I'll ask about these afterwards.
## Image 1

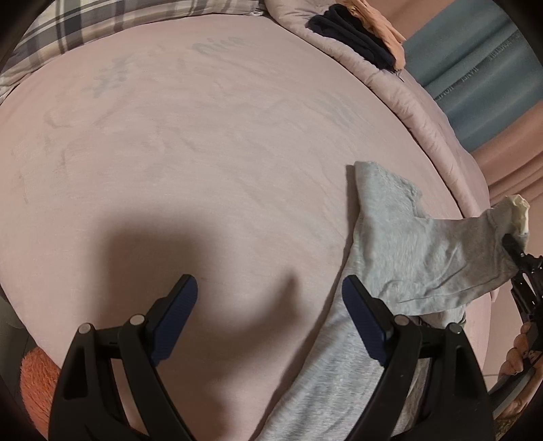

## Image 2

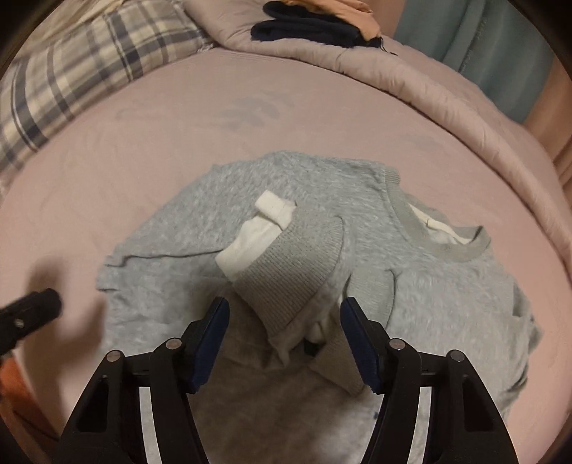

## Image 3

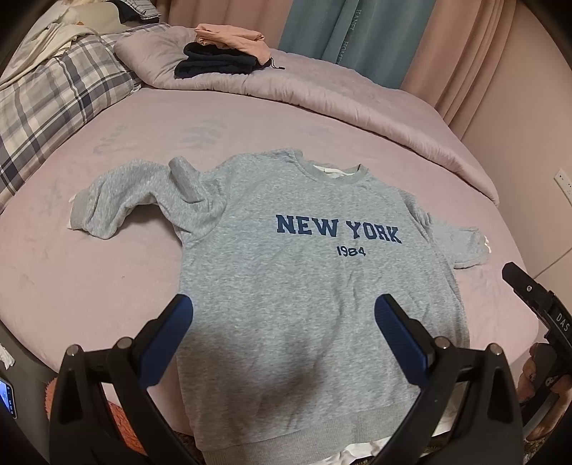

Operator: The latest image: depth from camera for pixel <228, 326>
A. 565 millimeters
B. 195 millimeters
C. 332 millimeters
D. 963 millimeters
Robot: B
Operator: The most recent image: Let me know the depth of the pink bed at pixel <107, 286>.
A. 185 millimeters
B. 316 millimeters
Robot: A
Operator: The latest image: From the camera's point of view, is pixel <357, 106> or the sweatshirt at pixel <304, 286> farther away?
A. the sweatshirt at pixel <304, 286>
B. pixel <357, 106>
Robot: B
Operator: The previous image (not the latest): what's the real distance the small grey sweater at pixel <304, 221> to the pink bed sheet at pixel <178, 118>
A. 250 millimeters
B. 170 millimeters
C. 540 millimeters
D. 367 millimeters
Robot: A
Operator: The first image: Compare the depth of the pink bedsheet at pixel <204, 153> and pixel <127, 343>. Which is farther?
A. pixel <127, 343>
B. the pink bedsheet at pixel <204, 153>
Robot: B
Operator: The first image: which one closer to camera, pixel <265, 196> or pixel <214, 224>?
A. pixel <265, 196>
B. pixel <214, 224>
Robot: B
